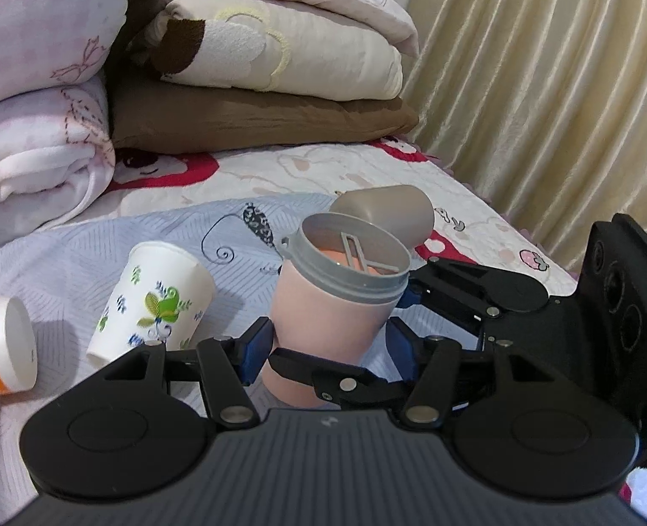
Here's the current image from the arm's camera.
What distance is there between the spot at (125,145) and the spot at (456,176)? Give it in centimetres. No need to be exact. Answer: 103 cm
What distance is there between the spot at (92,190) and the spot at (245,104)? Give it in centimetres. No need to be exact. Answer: 27 cm
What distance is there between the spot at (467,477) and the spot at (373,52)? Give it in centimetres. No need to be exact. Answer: 63 cm
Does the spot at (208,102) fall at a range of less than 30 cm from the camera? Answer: no
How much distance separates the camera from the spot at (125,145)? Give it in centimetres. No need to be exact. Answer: 33 cm
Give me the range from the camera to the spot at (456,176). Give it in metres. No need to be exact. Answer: 1.04 m
